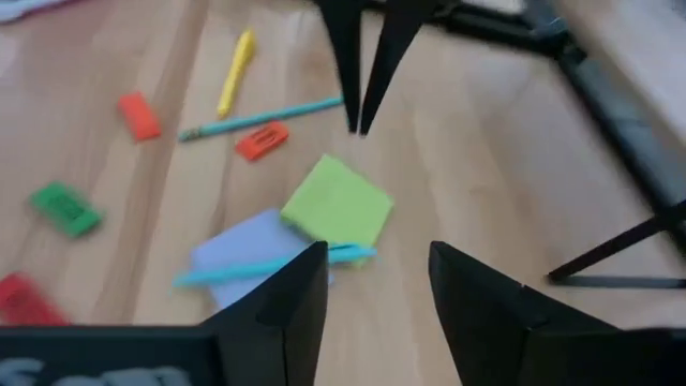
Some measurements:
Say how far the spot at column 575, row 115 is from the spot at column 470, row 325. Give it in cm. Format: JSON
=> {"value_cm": 53.1}
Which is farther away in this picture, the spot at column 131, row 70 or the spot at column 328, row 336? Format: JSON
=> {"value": "spot at column 131, row 70"}
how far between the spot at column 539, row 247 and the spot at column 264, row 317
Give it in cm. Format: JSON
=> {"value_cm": 34.1}
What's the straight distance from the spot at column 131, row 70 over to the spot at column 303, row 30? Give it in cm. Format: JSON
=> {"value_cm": 20.5}
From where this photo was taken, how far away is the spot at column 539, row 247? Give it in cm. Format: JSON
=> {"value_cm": 33.3}
